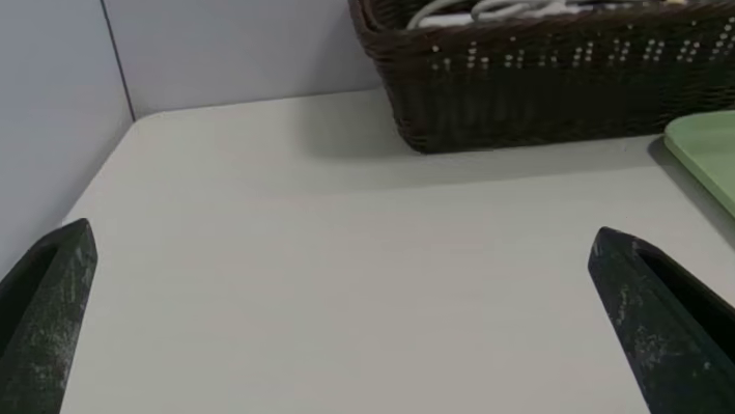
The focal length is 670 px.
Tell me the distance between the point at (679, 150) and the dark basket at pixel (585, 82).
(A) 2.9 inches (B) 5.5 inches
A

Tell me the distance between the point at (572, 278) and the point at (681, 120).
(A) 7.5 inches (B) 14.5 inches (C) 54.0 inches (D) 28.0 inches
A

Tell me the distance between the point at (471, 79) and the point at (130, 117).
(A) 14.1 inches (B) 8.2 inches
A

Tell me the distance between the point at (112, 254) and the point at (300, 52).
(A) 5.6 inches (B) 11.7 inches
B

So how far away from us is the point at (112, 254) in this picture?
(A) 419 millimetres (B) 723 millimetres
A

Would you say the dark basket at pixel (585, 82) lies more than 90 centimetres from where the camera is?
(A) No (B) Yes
A

